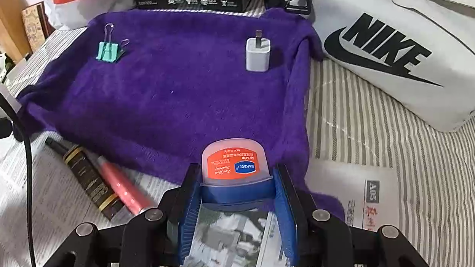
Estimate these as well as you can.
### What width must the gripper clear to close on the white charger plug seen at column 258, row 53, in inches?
1.1

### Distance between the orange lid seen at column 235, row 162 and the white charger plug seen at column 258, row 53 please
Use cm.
16.5

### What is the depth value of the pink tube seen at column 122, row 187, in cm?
17.5

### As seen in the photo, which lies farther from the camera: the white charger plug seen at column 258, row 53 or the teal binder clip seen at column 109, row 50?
teal binder clip

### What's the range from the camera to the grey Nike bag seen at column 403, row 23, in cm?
17.3

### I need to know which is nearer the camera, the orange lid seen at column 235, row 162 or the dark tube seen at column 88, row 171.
orange lid

